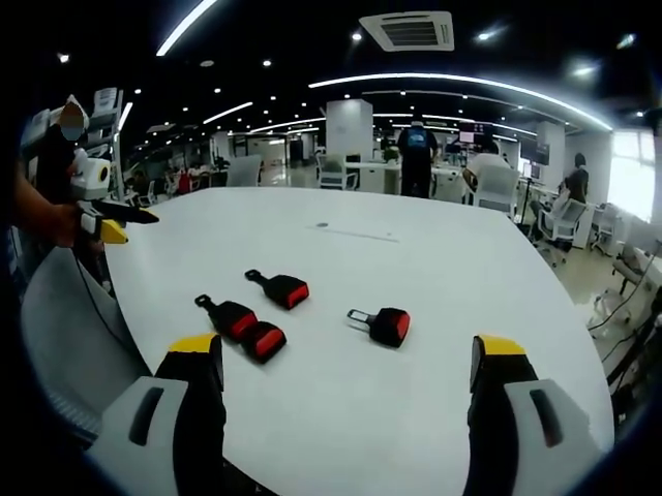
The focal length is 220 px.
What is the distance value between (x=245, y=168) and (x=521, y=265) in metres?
1.999

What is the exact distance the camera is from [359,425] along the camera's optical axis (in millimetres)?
162

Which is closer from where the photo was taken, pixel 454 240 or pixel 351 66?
pixel 454 240

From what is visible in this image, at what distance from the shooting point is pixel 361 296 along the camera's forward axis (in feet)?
1.235

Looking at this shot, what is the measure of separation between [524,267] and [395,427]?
536 mm

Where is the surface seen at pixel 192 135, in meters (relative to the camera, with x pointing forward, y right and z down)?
(5.075, -4.501, -3.341)

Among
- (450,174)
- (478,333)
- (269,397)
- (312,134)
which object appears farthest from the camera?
(312,134)

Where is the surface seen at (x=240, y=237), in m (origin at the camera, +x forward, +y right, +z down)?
(0.648, -0.310, -0.020)

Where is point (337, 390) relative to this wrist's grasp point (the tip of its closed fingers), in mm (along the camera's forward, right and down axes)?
(80, -4, 103)

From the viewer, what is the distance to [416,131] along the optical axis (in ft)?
8.163

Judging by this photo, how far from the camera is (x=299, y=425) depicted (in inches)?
6.36

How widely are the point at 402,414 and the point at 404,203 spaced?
1.024 meters

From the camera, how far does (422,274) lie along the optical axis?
17.11 inches

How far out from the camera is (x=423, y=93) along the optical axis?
4.187m

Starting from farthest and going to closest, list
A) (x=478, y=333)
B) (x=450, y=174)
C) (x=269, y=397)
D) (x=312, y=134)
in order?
1. (x=312, y=134)
2. (x=450, y=174)
3. (x=478, y=333)
4. (x=269, y=397)

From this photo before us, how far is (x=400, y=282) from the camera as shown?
41.1cm

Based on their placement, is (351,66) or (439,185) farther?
(351,66)

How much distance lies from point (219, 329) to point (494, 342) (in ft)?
1.044

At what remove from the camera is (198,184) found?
4181 millimetres

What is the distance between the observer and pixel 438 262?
0.479m

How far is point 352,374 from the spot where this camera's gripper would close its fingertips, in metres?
0.139

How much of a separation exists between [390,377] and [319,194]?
1.159m

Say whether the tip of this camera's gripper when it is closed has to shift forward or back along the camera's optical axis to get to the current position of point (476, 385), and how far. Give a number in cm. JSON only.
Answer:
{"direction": "back", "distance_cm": 6.2}

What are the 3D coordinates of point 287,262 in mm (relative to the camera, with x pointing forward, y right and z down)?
(492, -117, 45)

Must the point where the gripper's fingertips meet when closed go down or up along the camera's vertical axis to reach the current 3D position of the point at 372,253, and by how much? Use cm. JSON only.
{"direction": "up", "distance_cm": 3.7}

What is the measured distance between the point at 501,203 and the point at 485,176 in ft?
1.144

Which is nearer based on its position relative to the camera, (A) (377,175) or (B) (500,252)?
(B) (500,252)
